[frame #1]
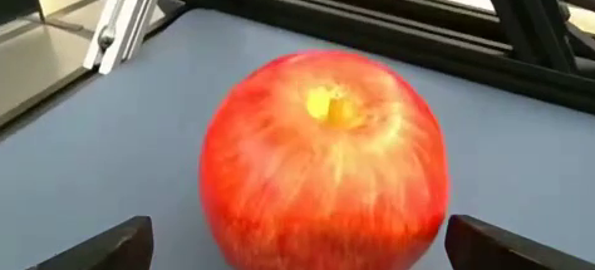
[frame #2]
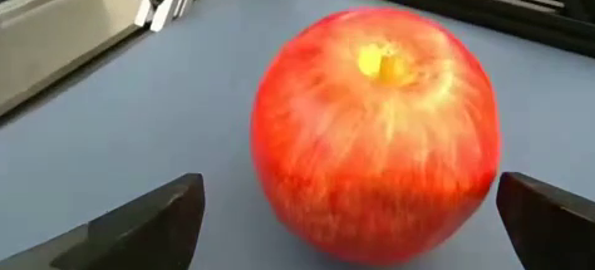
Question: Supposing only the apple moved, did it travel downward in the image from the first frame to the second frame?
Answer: no

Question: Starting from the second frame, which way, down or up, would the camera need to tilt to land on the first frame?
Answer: up

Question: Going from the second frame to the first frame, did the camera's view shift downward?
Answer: no

